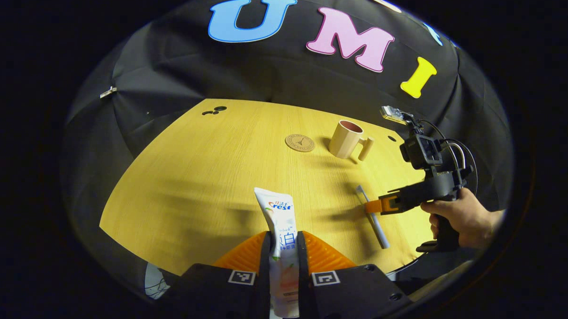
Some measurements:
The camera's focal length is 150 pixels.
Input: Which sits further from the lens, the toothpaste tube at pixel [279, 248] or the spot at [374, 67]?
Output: The spot at [374, 67].
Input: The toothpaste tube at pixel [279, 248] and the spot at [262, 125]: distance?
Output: 46.3 cm.
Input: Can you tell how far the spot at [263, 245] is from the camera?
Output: 9.7 cm.
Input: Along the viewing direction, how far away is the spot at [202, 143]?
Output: 38.4 cm.
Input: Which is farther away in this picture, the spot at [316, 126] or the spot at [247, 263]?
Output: The spot at [316, 126].
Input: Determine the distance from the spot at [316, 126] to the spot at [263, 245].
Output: 53.5 cm.
